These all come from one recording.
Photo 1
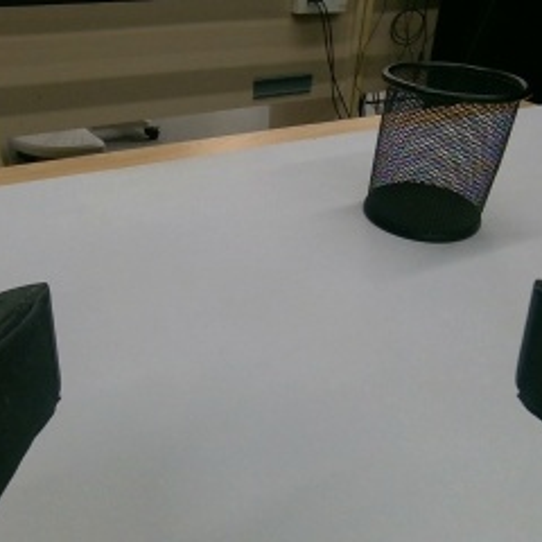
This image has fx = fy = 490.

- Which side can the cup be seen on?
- Right
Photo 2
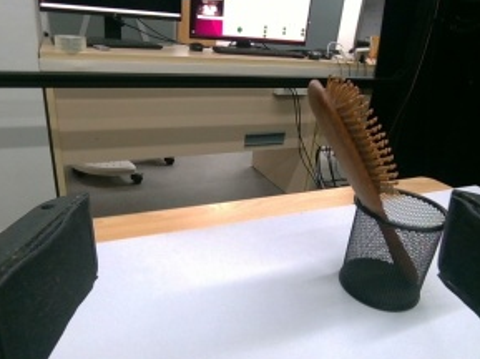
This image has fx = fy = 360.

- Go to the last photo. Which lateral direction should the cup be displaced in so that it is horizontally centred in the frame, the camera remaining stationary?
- Left
